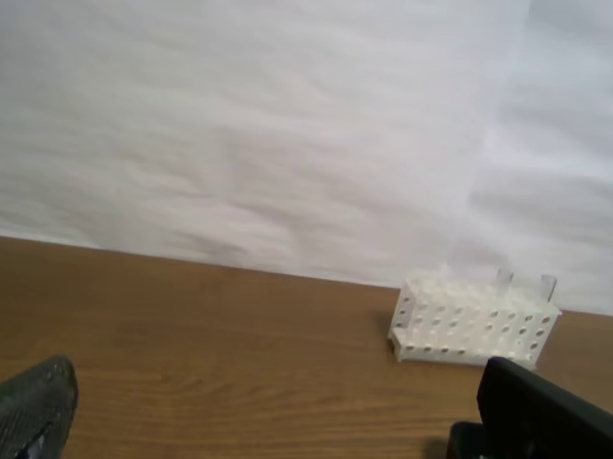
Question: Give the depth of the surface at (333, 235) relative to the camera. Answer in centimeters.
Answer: 65.6 centimetres

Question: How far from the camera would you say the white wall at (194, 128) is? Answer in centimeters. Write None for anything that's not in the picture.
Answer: 57.5 centimetres

